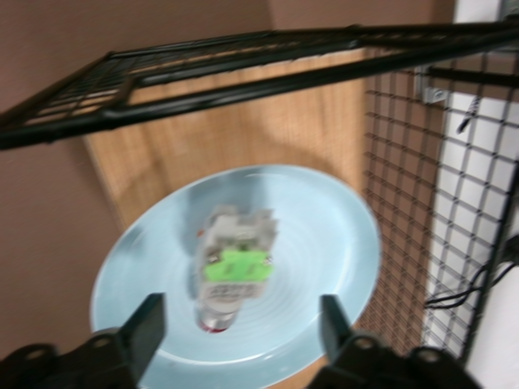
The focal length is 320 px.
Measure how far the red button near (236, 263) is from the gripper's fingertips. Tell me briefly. roughly 2.8 centimetres
